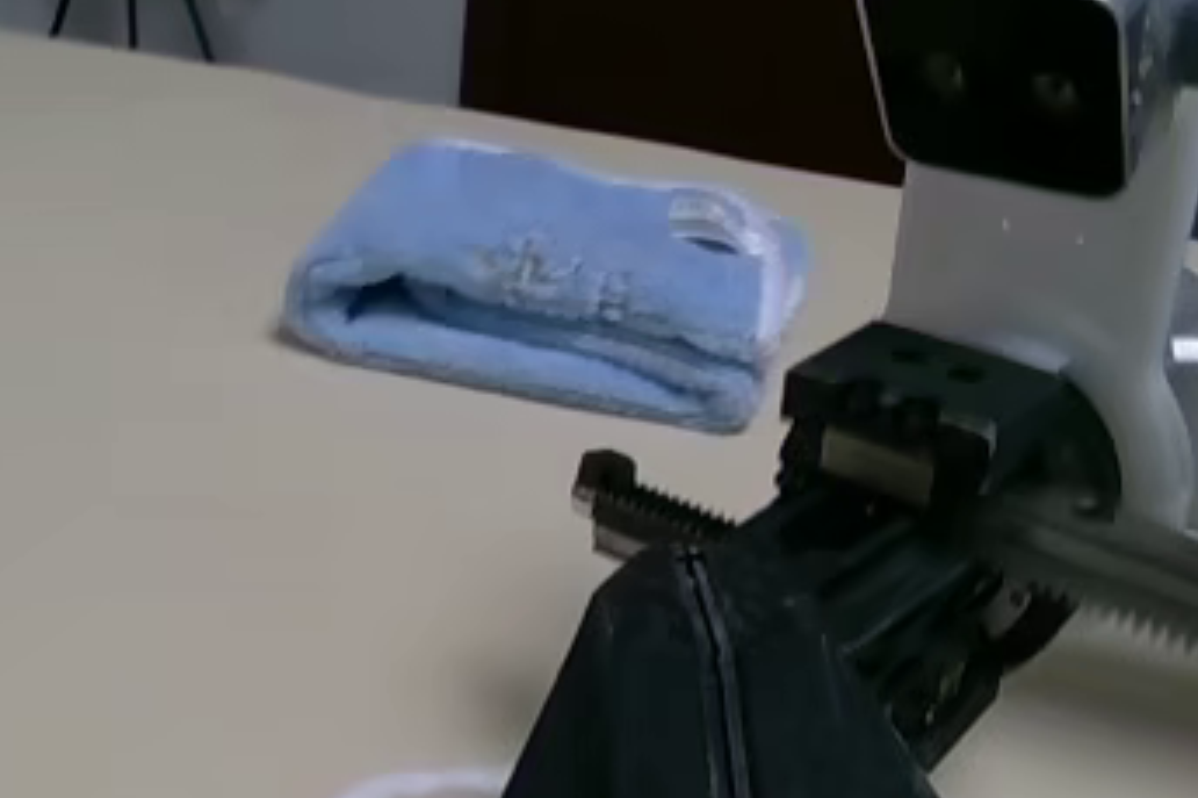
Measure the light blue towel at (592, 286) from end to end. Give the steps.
Actual size ≈ 15.9 cm
Opposite edges: (323, 236), (785, 323)
Size in pixels = √((785 − 323)² + (323 − 236)²) = 470 px
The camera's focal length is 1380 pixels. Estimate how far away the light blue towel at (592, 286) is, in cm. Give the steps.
Depth = focal length × actual size / size in pixels = 1380 × 15.9 / 470 = 46.7 cm
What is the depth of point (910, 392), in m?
0.243
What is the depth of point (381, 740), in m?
0.317
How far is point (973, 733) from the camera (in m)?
0.352
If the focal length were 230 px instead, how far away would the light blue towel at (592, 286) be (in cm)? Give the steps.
Depth = focal length × actual size / size in pixels = 230 × 15.9 / 470 = 7.8 cm
